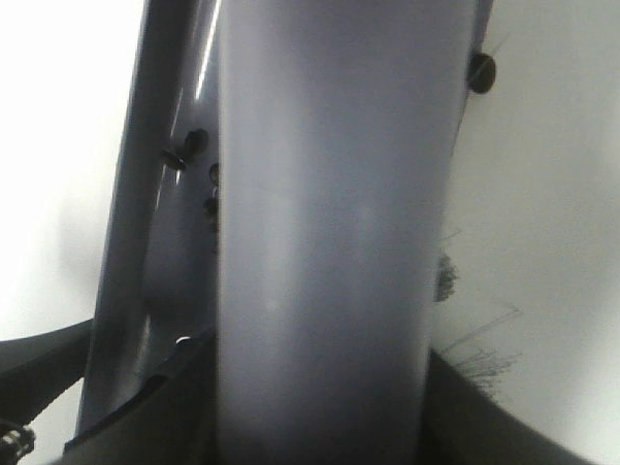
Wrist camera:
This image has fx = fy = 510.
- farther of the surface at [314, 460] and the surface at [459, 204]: The surface at [459, 204]
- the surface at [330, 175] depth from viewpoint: 2.8 inches
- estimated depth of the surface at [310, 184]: 2.8 inches
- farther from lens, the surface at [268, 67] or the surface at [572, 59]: The surface at [572, 59]
